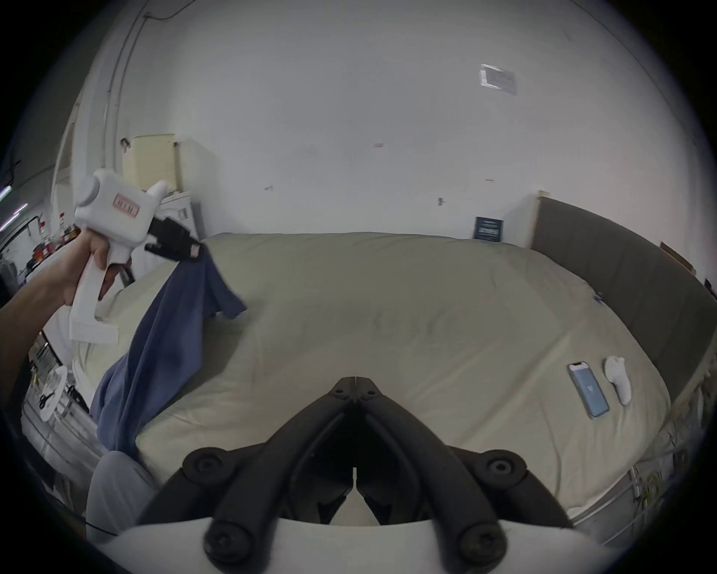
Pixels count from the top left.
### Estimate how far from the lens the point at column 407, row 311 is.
47.8 cm, roughly.

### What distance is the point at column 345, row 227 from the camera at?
Around 115.9 cm.

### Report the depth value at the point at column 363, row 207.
The camera is 109.1 cm from the point at column 363, row 207.

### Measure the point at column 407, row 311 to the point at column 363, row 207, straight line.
Looks like 78.6 cm.

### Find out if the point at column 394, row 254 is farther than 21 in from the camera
yes

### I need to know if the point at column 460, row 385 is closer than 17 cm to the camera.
no

